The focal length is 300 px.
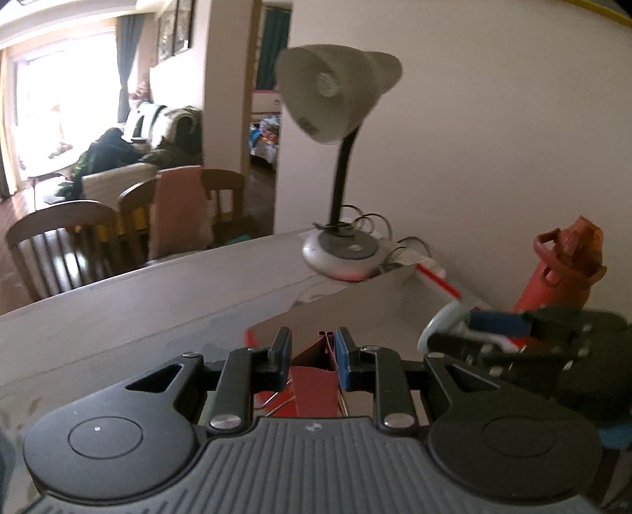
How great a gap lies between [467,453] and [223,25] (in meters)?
2.076

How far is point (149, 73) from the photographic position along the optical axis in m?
3.060

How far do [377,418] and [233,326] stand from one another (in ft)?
1.253

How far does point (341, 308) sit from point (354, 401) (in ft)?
0.384

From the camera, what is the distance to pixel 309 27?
0.728 m

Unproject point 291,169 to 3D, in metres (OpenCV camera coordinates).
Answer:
(-0.077, -0.338, 1.033)

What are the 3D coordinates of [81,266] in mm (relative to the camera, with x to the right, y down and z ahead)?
(-1555, 22, 1543)

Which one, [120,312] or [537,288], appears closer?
[537,288]

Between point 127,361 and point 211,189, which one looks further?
point 211,189

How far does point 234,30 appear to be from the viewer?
4.585 ft

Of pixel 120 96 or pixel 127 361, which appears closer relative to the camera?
pixel 127 361

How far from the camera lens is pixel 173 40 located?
72.42 inches

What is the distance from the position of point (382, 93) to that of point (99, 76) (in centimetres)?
455.0

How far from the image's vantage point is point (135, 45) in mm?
2735

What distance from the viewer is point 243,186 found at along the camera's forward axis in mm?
965

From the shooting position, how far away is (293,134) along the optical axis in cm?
96.4

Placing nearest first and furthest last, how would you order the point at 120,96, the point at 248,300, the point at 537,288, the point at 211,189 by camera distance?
1. the point at 537,288
2. the point at 248,300
3. the point at 211,189
4. the point at 120,96

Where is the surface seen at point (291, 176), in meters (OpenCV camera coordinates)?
(-0.076, -0.314, 1.045)

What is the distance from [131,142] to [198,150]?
91.6 centimetres

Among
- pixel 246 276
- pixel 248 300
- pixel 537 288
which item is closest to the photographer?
pixel 537 288

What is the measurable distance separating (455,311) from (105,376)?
1.353 feet

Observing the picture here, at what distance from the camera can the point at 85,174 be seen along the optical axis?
1440 mm

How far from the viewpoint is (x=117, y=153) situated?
159.7 centimetres
